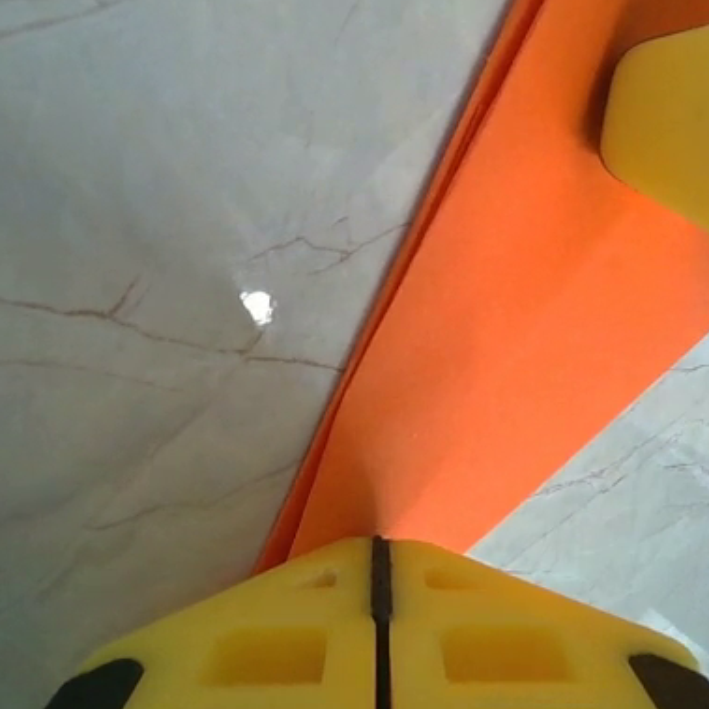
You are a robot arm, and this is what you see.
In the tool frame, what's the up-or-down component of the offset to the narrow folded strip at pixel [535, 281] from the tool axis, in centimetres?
up 3.2 cm
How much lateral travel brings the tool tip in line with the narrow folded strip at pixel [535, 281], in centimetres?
right 2.0 cm
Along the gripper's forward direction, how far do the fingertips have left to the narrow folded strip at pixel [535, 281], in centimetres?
2.0 cm
